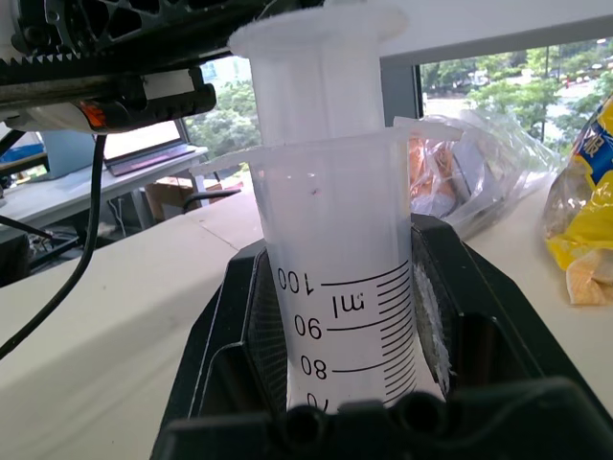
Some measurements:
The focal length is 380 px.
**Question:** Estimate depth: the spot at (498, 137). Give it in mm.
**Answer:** 367 mm

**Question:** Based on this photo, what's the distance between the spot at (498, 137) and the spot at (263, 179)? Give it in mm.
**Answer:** 362 mm

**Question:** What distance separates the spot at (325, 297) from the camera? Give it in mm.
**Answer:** 76 mm

